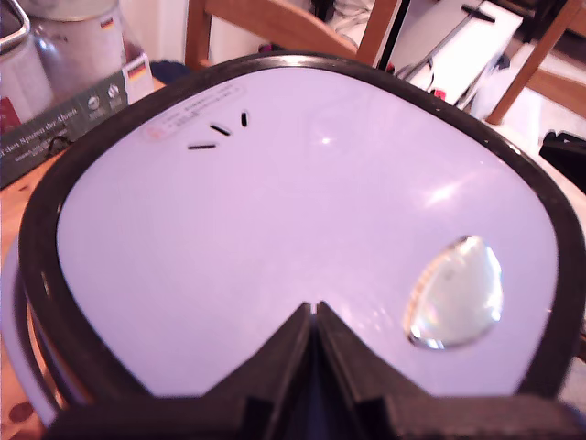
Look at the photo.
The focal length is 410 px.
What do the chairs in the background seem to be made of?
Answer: Wood
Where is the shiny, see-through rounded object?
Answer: It is on the right side of the pale surface with the dark rim.
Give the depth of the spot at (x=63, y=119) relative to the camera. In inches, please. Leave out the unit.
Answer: 16.4
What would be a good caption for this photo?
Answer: A dark gripper reaches over a pale, dark-rimmed surface with a small shiny clear object on it.
